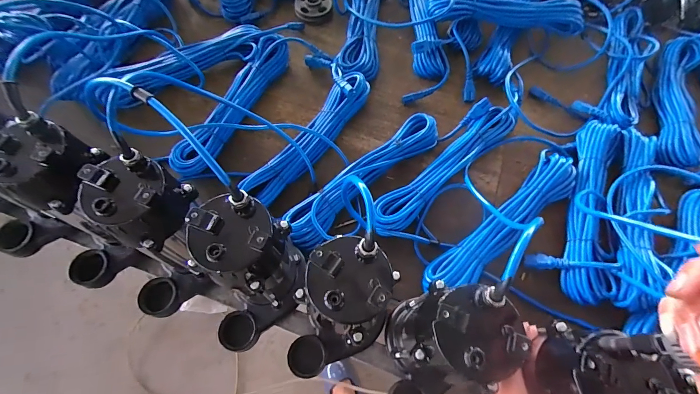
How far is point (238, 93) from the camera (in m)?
0.623
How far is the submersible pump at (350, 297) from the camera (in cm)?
38.4
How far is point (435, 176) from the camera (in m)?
0.579
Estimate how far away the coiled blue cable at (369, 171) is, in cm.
58.7
